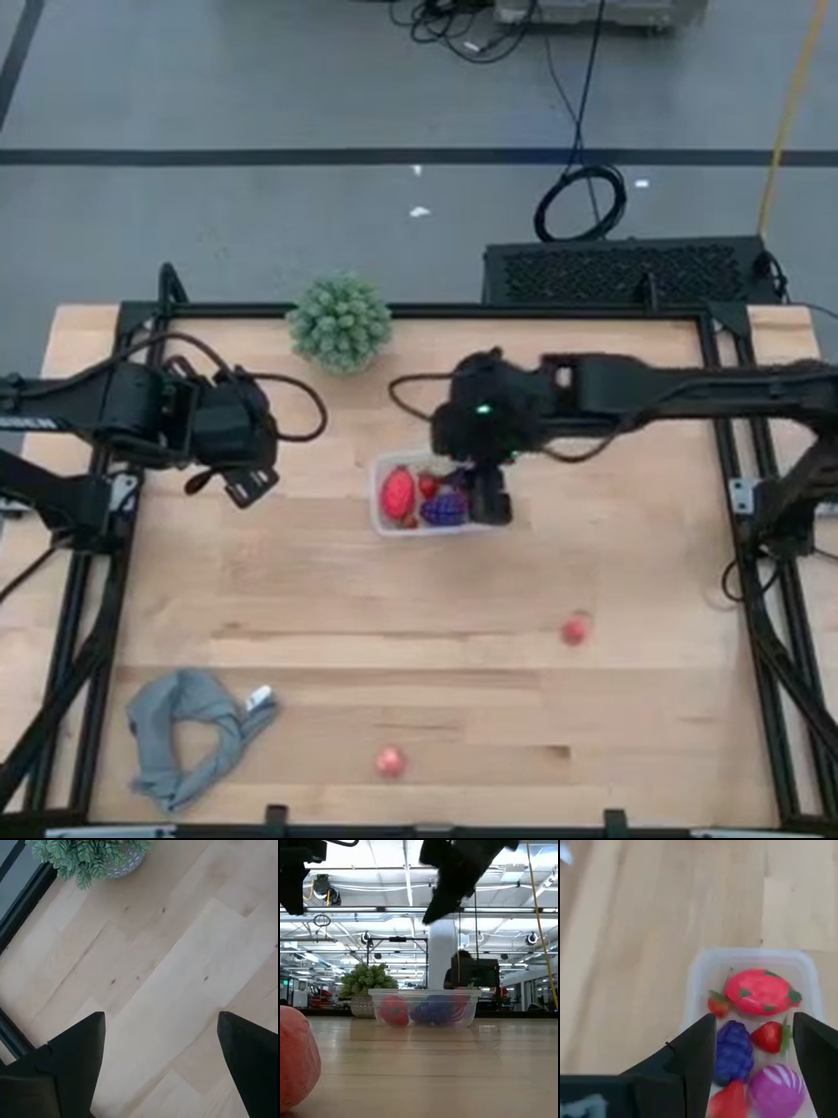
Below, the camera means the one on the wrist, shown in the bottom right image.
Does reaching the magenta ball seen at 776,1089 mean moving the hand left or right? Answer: Right.
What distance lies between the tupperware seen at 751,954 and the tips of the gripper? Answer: ~13.7 centimeters.
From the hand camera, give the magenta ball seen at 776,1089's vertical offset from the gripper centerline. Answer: Down by 10.2 centimeters.
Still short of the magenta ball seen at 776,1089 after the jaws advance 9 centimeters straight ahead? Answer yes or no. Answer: No.
